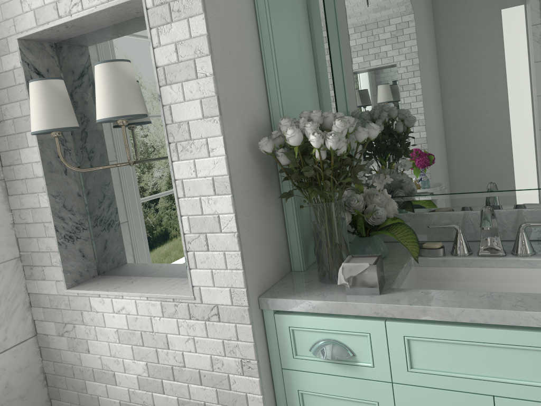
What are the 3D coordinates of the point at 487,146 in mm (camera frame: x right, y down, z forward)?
(899, -151, 1935)

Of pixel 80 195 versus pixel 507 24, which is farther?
pixel 80 195

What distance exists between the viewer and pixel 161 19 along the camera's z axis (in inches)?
63.1

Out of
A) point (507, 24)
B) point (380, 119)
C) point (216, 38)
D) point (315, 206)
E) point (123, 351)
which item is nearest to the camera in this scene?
point (216, 38)

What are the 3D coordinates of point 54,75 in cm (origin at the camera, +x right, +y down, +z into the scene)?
(-96, -48, 209)

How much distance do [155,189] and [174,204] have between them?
11cm

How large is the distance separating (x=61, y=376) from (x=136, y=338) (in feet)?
1.90

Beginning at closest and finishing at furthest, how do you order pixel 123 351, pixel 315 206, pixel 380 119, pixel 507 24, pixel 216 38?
pixel 216 38 → pixel 315 206 → pixel 507 24 → pixel 123 351 → pixel 380 119

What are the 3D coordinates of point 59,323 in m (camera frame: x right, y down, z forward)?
(-0.96, 0.64, 2.14)

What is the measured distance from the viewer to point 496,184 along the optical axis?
1.94m

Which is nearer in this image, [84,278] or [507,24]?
[507,24]

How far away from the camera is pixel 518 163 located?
1894 mm

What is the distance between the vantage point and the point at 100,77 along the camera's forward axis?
5.36 feet

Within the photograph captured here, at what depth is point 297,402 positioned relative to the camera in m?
1.71

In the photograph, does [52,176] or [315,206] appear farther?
[52,176]

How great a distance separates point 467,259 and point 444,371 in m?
0.52

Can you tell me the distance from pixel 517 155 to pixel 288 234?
0.98m

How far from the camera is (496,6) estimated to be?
1836 millimetres

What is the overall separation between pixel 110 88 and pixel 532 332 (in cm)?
152

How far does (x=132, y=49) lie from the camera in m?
1.91

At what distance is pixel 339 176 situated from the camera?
5.39 feet

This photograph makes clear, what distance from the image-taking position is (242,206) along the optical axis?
64.9 inches

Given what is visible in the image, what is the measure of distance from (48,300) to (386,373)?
153 cm
